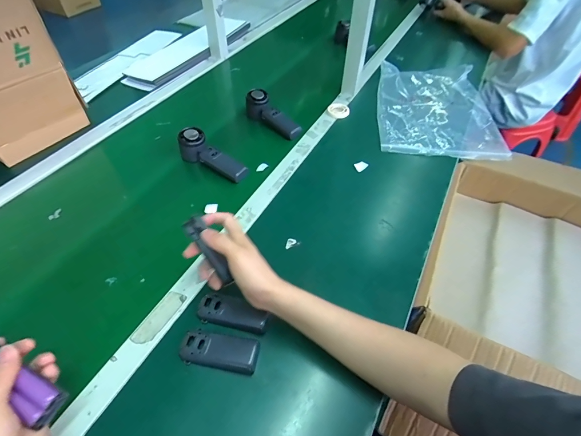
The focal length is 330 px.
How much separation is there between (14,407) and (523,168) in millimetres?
940

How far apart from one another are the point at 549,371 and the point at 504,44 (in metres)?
1.01

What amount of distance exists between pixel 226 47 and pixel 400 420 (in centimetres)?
104.4

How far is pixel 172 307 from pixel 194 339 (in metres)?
0.07

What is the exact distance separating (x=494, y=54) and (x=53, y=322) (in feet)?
4.75

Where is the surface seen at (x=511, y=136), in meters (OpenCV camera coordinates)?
(0.993, -0.366, 1.462)

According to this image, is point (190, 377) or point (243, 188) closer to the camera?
point (190, 377)

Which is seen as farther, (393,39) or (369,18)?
(393,39)

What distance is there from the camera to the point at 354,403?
41.9 centimetres

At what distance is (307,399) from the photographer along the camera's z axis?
41.7 cm

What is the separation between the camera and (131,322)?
59.4 centimetres

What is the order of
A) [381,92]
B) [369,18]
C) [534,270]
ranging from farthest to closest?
[381,92] → [369,18] → [534,270]

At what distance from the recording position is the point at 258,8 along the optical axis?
1296 mm

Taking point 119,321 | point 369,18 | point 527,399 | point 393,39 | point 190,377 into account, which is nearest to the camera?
point 527,399

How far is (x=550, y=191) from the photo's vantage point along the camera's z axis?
2.265 ft

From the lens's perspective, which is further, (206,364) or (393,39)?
(393,39)

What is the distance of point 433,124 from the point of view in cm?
80.3

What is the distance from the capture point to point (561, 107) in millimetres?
1680

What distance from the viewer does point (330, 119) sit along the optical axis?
812 mm

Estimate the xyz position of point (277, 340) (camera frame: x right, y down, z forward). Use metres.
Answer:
(-0.018, 0.175, 0.465)

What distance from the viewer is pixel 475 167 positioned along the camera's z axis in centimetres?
73.4

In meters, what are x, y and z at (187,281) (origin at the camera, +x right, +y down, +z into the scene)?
(-0.163, 0.100, 0.513)

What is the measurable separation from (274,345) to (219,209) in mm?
277
